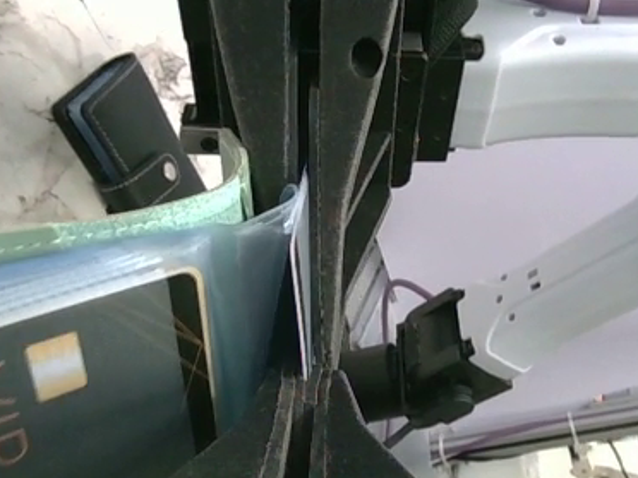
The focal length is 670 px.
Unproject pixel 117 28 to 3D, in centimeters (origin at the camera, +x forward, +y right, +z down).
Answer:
(40.6, -11.7, -12.2)

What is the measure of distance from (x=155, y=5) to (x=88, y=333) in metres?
0.39

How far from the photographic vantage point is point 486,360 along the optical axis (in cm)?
46.8

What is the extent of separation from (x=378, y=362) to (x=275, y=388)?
41.3cm

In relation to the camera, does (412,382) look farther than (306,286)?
Yes

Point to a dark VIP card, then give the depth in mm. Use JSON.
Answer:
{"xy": [43, 394], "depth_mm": 112}

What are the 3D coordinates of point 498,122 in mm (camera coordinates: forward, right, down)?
(309, 82, -53)

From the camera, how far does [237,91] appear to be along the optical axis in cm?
17.0

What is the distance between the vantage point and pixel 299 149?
17.5 centimetres

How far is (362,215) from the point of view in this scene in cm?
21.2

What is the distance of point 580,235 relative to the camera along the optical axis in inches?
17.53

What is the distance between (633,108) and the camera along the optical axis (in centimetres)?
30.9

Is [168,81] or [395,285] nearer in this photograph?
[168,81]

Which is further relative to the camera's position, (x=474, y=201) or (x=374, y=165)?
(x=474, y=201)

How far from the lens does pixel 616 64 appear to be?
29.3 centimetres

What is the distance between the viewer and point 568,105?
0.31 metres

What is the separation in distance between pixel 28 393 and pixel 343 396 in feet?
0.17

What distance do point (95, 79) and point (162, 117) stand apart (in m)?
0.04
